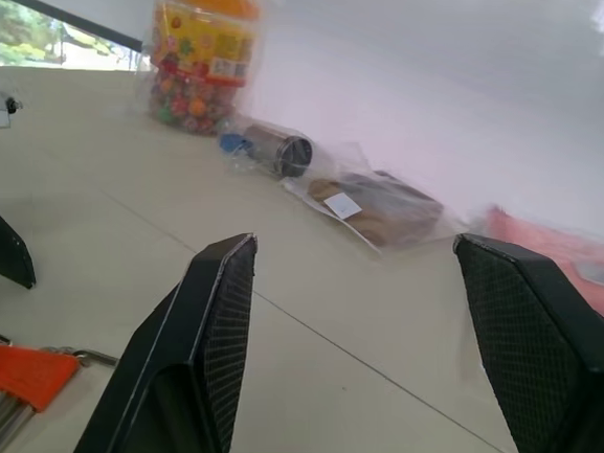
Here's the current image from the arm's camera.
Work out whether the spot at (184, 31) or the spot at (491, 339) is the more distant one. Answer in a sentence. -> The spot at (184, 31) is the farther one.
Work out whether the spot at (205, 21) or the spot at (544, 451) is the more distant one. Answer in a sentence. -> The spot at (205, 21) is the farther one.
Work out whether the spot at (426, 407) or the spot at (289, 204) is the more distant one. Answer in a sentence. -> The spot at (289, 204) is the farther one.
